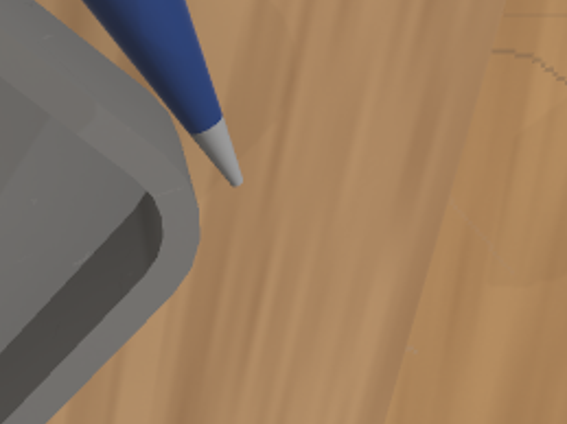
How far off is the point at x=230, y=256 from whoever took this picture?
about 17.0 centimetres
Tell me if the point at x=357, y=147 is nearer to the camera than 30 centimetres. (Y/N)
Y
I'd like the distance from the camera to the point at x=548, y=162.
about 17.3 centimetres
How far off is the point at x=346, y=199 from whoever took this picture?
about 17.0 centimetres
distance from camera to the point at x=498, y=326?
about 18.5 centimetres
